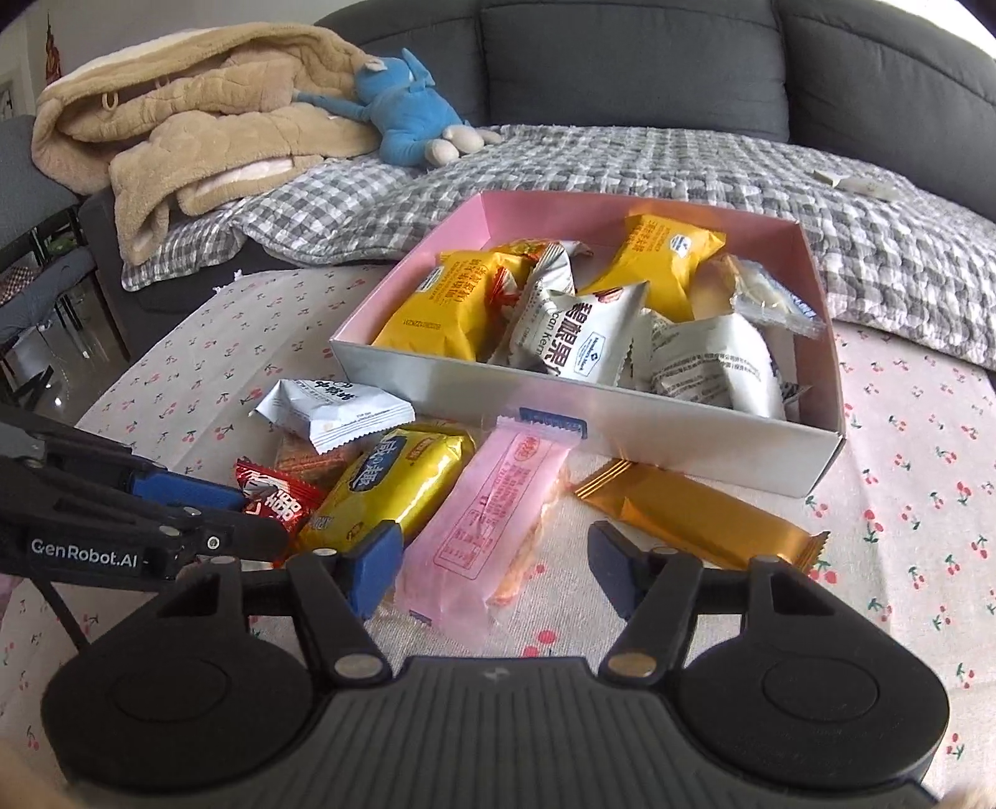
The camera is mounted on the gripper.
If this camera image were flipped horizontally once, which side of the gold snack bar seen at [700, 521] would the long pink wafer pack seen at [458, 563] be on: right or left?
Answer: Right
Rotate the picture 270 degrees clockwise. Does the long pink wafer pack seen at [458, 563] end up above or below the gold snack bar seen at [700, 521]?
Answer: Below
